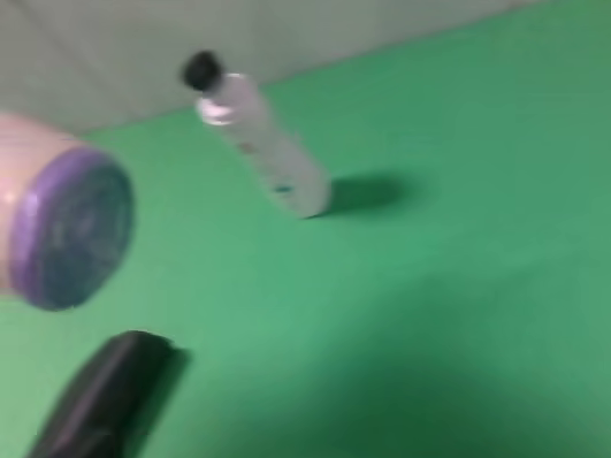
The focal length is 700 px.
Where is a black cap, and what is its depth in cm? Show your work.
Pixel: (201, 69)
Edges: (189, 86), (217, 58)
Apparent size = sqrt((217 - 189)^2 + (86 - 58)^2) = 40 px
Actual size ≈ 2.3 cm
Depth = focal length * actual size / apparent size = 700 * 2.3 / 40 = 40.2 cm
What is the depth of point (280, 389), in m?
0.473
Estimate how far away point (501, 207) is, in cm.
48.5
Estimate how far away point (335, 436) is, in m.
0.437
